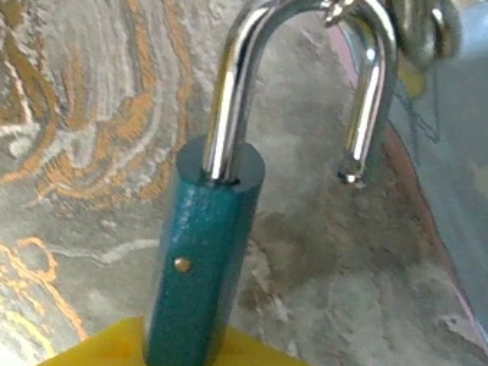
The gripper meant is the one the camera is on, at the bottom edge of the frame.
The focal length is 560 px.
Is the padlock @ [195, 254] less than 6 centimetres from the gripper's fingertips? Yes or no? Yes.
